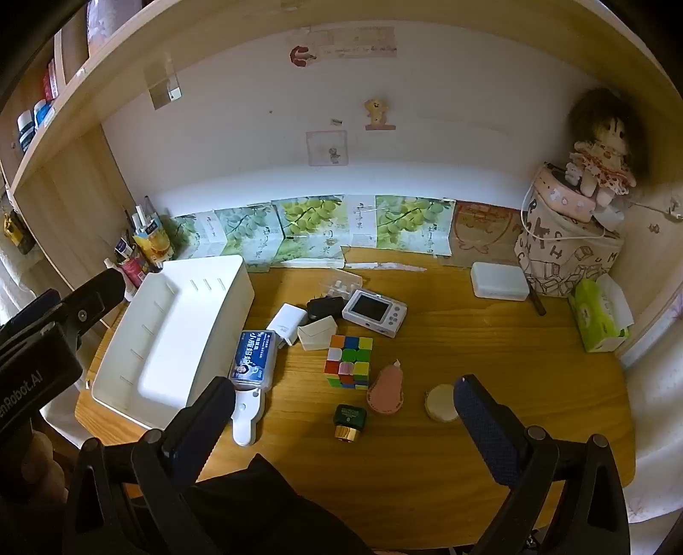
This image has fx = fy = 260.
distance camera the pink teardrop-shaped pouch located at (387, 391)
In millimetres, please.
330mm or so.

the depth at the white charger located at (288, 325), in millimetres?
It's about 396mm away.

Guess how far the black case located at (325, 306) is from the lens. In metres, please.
Somewhere near 0.418m.

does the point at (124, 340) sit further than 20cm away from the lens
yep

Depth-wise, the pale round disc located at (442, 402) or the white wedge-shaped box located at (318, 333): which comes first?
The pale round disc is closer to the camera.

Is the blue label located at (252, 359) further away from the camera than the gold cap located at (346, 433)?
yep

